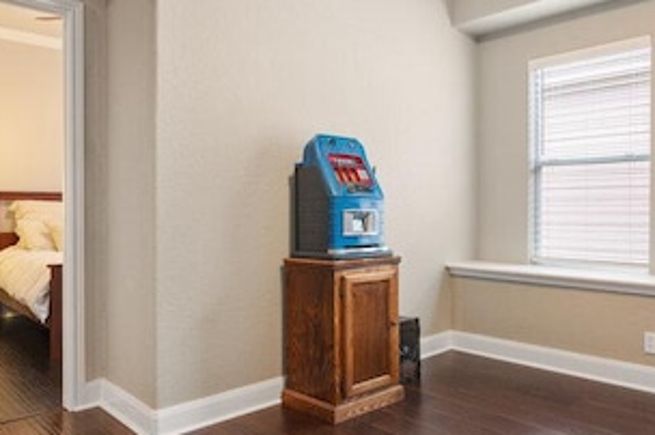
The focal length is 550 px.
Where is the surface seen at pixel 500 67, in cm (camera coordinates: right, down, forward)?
(141, -121, 425)

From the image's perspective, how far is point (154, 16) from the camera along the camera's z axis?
2952mm

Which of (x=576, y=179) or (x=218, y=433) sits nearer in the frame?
(x=218, y=433)

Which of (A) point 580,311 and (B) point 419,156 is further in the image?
(B) point 419,156

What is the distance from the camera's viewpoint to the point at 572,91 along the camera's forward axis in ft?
12.4

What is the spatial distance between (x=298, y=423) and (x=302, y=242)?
0.99 metres

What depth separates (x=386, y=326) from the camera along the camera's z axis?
3.22m

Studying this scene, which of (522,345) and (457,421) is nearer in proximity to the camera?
(457,421)

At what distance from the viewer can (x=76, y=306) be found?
338cm

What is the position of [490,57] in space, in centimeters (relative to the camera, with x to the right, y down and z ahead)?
(134, -131, 433)

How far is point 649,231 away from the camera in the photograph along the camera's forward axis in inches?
128

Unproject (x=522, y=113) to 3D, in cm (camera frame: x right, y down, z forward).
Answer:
(152, -82, 407)

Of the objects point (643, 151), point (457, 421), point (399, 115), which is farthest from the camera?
point (399, 115)

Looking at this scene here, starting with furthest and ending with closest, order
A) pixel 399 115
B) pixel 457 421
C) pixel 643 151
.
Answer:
pixel 399 115 → pixel 643 151 → pixel 457 421

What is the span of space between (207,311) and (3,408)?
1.30 metres

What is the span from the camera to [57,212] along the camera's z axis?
21.1 ft

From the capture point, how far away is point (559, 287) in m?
3.54

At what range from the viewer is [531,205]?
13.3 feet

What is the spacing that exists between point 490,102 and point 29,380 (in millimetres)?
3736

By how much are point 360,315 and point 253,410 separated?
0.78 metres

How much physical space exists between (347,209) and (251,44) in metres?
1.06

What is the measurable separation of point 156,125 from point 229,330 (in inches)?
44.1

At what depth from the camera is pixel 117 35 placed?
3332mm
